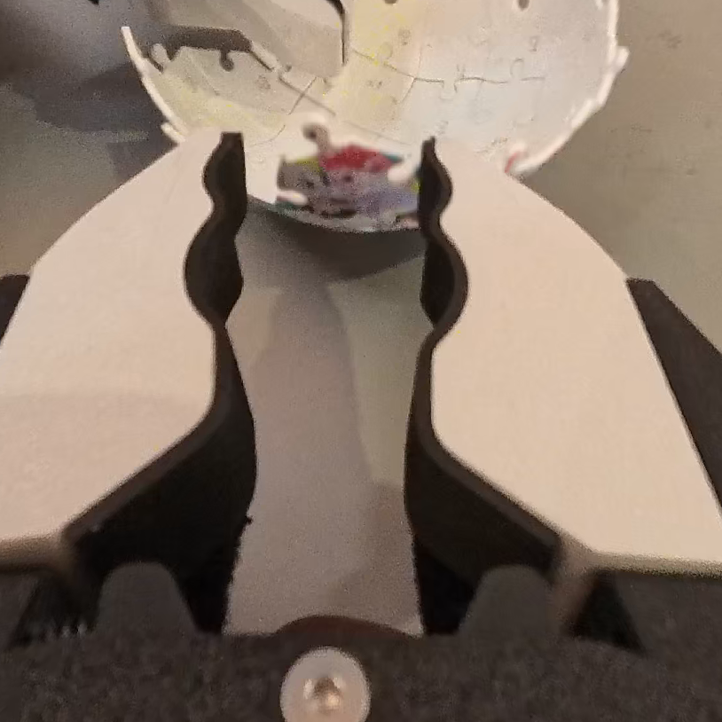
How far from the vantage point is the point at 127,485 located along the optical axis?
70 mm

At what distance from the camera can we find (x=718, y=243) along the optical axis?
0.702 ft

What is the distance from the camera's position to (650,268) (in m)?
0.21

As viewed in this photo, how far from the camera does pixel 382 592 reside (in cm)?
19.6

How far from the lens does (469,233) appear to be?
99mm

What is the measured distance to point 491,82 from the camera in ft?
0.63

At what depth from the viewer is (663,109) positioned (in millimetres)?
227

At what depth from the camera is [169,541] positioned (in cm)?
7.4

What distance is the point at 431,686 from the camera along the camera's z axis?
0.06 metres
